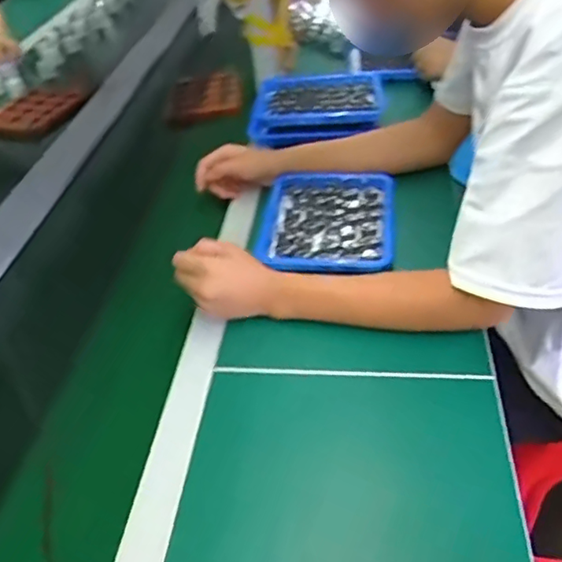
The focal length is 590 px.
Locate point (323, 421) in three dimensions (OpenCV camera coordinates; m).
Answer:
(0.044, 0.148, 0.616)

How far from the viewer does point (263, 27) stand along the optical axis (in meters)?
1.073

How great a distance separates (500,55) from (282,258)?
0.337 metres

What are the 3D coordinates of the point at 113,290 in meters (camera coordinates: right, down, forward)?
(-0.305, 0.018, 1.077)

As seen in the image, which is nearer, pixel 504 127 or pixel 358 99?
pixel 504 127

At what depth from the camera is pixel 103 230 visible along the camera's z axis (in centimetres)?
113.7

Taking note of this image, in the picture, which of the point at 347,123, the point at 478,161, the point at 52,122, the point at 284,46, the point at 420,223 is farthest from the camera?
the point at 52,122

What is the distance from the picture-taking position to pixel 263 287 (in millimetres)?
656

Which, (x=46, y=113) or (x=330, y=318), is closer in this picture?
(x=330, y=318)

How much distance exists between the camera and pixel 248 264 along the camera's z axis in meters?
0.667

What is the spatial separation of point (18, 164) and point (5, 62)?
379mm

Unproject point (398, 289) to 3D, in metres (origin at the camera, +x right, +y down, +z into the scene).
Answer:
(0.128, 0.009, 0.634)

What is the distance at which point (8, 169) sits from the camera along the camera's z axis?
1.206 metres

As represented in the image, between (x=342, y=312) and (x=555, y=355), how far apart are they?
269mm

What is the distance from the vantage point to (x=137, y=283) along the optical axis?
110.6cm

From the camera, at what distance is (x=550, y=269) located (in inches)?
21.36

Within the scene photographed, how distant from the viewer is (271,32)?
3.575ft

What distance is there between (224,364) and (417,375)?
0.205 metres

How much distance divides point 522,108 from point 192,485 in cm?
47.0

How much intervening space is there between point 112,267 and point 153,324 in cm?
13.5

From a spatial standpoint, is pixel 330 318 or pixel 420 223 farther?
pixel 420 223

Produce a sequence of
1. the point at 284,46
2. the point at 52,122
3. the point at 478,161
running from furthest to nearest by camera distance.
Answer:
the point at 52,122 → the point at 284,46 → the point at 478,161

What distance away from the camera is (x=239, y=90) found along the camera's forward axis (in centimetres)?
116.7
